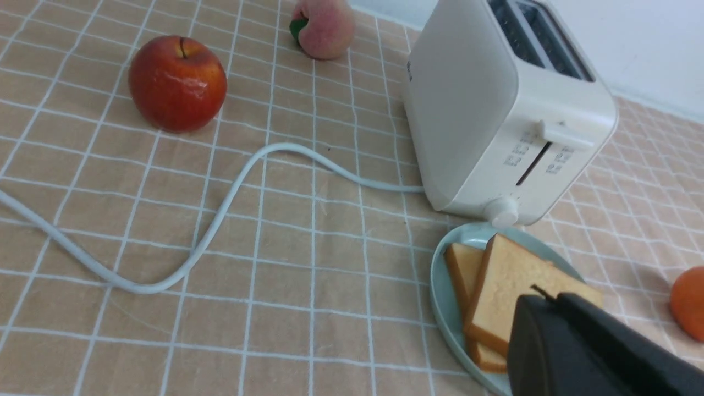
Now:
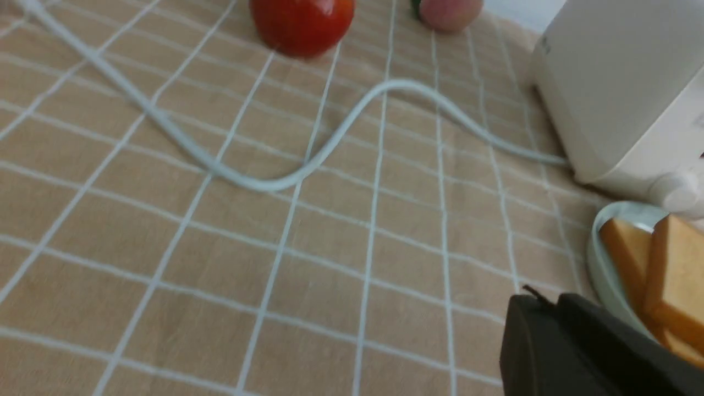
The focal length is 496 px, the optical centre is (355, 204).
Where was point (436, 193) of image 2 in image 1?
[308, 251]
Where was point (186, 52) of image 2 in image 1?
[79, 156]
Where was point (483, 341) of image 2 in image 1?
[338, 380]
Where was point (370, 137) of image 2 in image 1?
[251, 206]
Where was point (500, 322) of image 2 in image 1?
[353, 360]
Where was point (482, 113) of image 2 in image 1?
[355, 150]
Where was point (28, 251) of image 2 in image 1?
out of view
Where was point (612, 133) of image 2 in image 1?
[452, 174]
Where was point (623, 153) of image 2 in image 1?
[459, 193]
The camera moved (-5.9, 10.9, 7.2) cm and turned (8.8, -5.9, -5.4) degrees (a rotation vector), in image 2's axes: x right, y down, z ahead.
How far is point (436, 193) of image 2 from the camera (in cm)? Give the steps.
Same point in image 1: (308, 251)
Lens distortion: small
Without the rotation = (308, 251) rotated by (-8.8, 5.9, 5.4) degrees = (351, 327)
Shift in y = 327 - 193 = 134 px
Pixels from centre = 327 - 204 = 123 px
Depth = (focal length * move down - pixels from centre * move ahead) / shift = (496 * 10.9 - 123 * 7.2) / 134 = (5406.4 - 885.6) / 134 = 4520.8 / 134 = 33.7 cm
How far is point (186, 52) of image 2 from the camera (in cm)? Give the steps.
Same point in image 1: (79, 156)
Lens distortion: small
Without the rotation = (79, 156) rotated by (-8.8, 5.9, 5.4) degrees = (146, 211)
Shift in y = 211 - 52 = 159 px
Pixels from centre = 211 - 204 = 7 px
Depth = (focal length * move down - pixels from centre * move ahead) / shift = (496 * 10.9 - 7 * 7.2) / 159 = (5406.4 - 50.4) / 159 = 5356 / 159 = 33.7 cm
